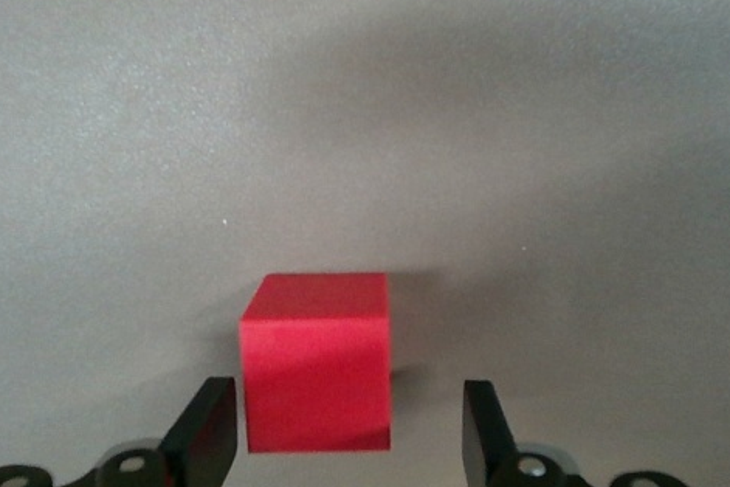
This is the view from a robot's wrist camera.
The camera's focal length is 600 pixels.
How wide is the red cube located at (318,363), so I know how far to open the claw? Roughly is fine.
About 35 mm
